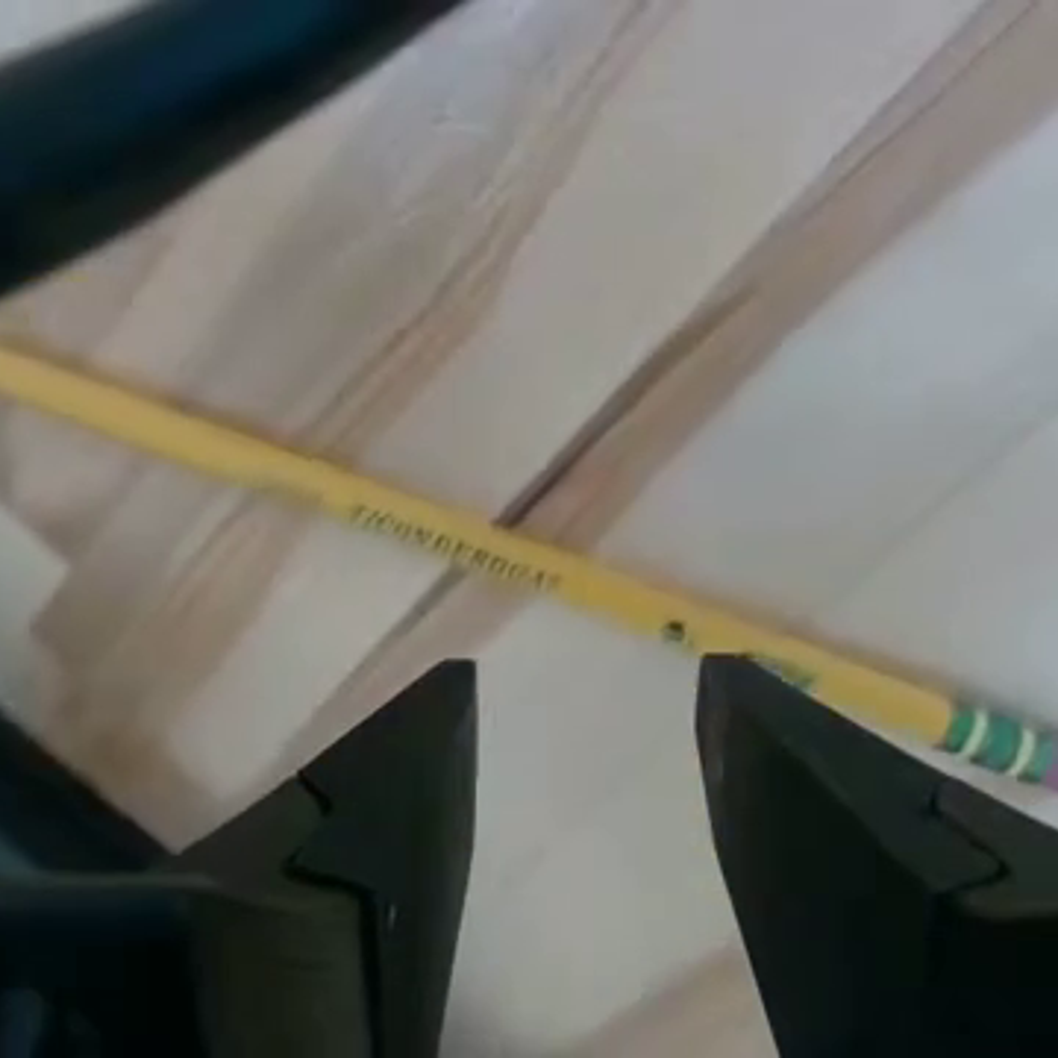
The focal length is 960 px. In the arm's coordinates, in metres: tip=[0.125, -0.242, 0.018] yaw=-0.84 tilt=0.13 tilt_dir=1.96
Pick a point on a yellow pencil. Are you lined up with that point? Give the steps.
Yellow pencil: at (894, 703)
Where the gripper would land: (604, 591)
Error right in the picture ≈ 0.045 m
Error up in the picture ≈ -0.016 m
Picture right, in the arm's axes = (cos(yaw), sin(yaw)) = (cos(-0.84), sin(-0.84)) = (0.667, -0.745)
Picture up, in the arm's axes = (-sin(yaw), cos(yaw)) = (0.745, 0.667)
Move = error right · picture right + error up · picture up = 0.045 · (0.667, -0.745) + (-0.016) · (0.745, 0.667) = (0.018, -0.044) m
Goal = tip + move = (0.125, -0.242) + (0.018, -0.044) = (0.143, -0.286) m
Distance to move = √(0.018² + (-0.044)²) = 0.048 m
Lined up (within 0.02 m)? 0.048 ≥ 0.02, so no
